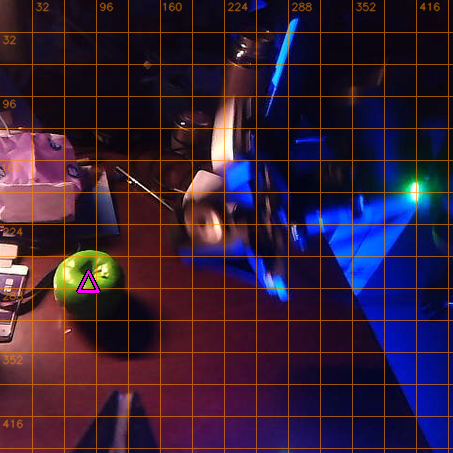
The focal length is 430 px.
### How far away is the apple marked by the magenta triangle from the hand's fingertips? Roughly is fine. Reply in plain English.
The straight-line distance between the gripper tips and the apple marked by the magenta triangle is 38 centimeters.

